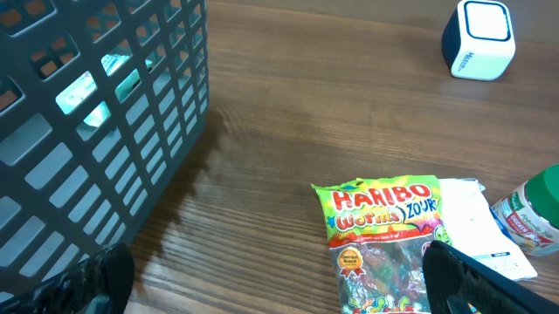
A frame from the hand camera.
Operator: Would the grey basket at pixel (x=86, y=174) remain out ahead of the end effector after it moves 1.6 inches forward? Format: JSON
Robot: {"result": true}
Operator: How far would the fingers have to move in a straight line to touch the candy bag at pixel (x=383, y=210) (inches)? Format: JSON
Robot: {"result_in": 8.7}
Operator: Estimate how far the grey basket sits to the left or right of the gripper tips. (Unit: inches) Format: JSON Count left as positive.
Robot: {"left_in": 5.0}
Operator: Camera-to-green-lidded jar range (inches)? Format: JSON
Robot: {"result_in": 10.9}
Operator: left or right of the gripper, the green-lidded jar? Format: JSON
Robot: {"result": "right"}
